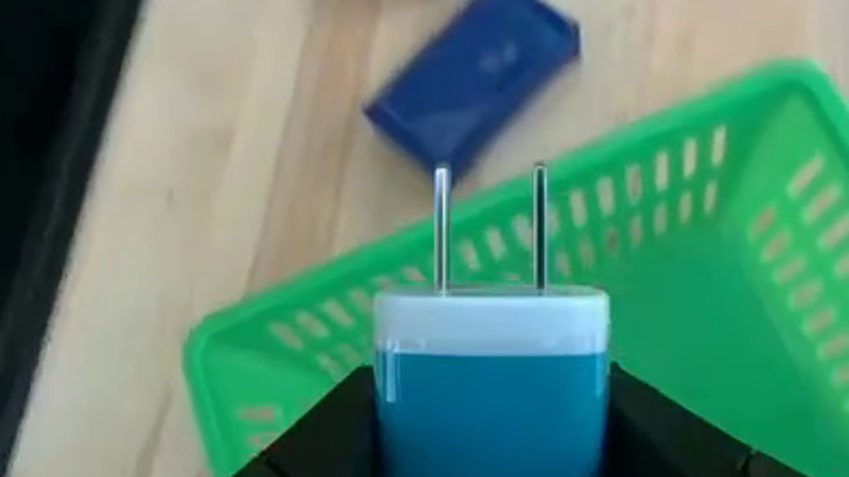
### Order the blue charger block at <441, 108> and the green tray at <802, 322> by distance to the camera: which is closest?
the green tray

